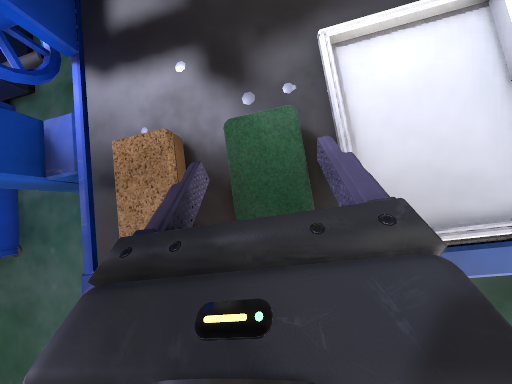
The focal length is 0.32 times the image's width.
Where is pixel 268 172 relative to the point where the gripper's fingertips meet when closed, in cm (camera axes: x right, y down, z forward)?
(0.8, 1.0, 0.1)

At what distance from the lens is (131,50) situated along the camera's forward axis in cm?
22.2

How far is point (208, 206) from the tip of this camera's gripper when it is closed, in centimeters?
7.8

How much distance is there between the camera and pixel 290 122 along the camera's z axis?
0.494ft

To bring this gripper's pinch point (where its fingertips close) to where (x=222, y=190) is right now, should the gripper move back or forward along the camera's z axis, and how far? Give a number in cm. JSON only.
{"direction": "forward", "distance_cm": 4.0}

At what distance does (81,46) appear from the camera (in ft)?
0.787

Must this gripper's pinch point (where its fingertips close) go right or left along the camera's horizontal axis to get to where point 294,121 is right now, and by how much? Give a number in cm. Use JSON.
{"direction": "right", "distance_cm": 2.9}

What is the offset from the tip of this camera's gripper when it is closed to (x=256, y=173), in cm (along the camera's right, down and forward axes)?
(-0.2, 1.0, 0.2)

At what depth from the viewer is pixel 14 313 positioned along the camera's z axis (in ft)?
3.597

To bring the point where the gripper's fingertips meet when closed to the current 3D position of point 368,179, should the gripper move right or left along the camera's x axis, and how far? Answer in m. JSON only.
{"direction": "right", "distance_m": 0.053}

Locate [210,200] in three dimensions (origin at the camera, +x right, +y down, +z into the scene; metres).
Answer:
(-0.048, 0.009, 0.192)

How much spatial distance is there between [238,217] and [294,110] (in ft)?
0.327

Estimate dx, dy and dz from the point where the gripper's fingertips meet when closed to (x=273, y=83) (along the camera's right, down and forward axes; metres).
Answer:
(0.016, -0.086, 0.038)

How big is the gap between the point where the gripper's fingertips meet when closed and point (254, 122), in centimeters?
3.4

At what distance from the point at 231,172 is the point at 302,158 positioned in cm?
6.0

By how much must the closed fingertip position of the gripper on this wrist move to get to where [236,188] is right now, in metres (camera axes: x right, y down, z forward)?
(-0.019, 0.023, 0.004)

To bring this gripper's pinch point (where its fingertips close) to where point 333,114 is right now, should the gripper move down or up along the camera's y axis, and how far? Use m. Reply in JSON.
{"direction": "up", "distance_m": 0.043}

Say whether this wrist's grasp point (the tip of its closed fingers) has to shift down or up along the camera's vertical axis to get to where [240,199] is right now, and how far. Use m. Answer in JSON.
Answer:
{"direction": "down", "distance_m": 0.032}

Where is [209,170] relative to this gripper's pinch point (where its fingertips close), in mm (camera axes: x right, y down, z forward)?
(-52, 3, 44)

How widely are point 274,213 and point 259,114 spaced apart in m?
0.084
